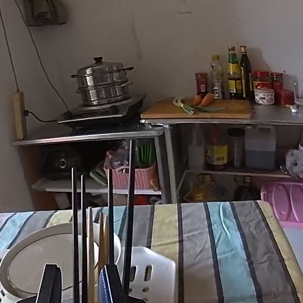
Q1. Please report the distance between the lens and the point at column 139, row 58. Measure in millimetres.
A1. 1576 millimetres

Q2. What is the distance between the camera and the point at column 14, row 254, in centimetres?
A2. 34.4 centimetres

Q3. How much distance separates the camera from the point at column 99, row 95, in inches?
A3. 53.6 inches

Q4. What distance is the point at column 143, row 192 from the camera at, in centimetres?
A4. 130.4 centimetres

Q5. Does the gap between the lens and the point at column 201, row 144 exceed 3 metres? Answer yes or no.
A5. No

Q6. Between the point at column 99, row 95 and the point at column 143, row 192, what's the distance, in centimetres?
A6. 47.9 centimetres

